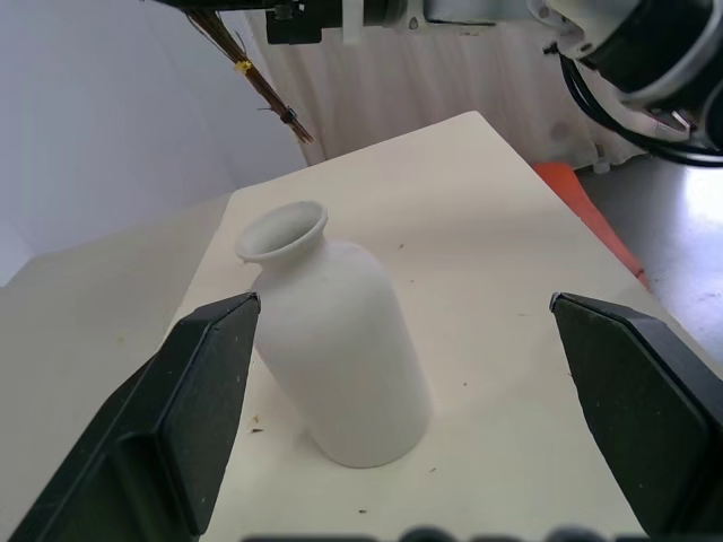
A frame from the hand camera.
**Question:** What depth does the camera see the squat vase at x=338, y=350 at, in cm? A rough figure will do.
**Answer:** 20

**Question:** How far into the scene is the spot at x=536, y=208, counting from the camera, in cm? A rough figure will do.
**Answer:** 39

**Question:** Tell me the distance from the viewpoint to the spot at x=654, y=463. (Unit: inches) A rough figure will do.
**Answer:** 3

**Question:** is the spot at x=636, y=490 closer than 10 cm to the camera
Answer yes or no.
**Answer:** Yes.

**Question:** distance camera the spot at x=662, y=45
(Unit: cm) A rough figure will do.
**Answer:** 23

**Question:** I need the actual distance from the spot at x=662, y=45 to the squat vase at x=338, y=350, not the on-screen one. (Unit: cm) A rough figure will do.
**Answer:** 23

